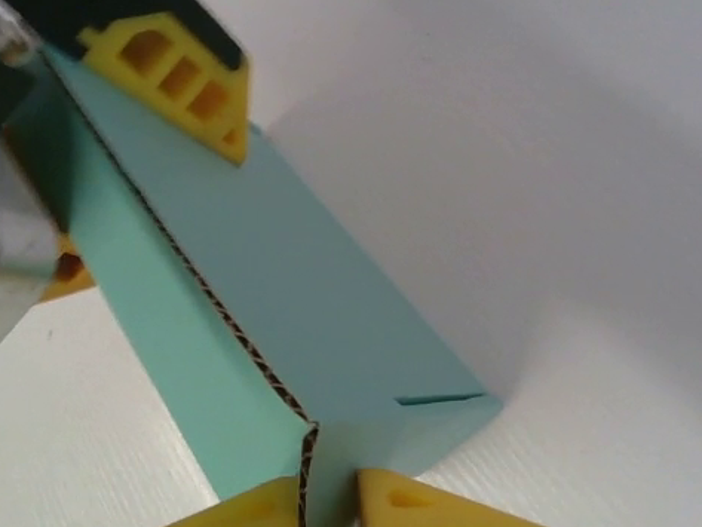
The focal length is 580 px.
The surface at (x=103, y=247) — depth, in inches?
around 4 inches
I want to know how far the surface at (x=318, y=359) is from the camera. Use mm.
around 105 millimetres
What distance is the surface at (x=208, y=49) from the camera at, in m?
around 0.13 metres
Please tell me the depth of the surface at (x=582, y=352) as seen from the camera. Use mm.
around 194 millimetres
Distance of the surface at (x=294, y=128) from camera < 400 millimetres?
yes
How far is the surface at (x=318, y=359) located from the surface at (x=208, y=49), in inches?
around 3 inches
